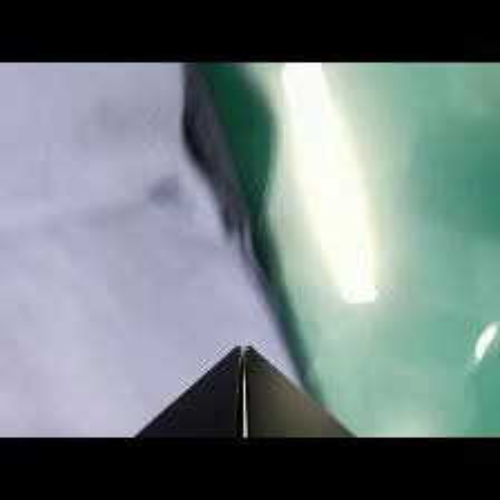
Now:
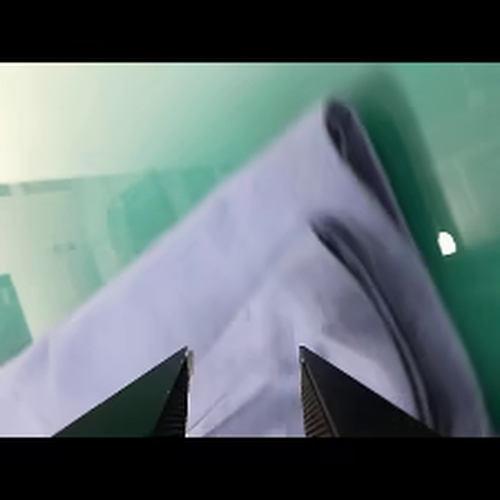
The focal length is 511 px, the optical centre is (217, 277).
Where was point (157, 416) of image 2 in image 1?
on the gripper
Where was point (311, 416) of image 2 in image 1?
on the gripper
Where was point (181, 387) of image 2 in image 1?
on the gripper
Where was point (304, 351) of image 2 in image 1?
on the gripper
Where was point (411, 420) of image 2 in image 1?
on the gripper
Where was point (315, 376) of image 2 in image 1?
on the gripper
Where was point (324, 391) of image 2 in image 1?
on the gripper
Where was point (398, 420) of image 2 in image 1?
on the gripper
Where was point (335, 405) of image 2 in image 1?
on the gripper
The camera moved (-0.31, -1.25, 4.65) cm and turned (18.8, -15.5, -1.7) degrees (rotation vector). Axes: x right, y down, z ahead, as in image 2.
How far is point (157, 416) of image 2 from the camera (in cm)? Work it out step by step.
Same point in image 1: it moves with the camera, so can't triangulate
Depth ≈ 14.9 cm
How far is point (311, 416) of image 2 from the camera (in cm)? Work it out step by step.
Same point in image 1: it moves with the camera, so can't triangulate
Depth ≈ 17.3 cm
